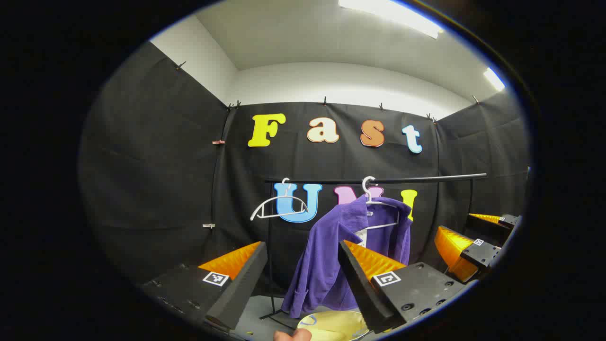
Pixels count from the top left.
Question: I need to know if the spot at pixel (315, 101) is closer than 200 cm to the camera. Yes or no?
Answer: yes

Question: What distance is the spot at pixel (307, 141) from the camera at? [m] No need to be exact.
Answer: about 1.07 m

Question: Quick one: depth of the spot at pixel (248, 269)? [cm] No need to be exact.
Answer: about 9 cm

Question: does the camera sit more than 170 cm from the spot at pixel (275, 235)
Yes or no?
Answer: no

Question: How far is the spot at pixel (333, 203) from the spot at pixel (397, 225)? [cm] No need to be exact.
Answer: about 56 cm

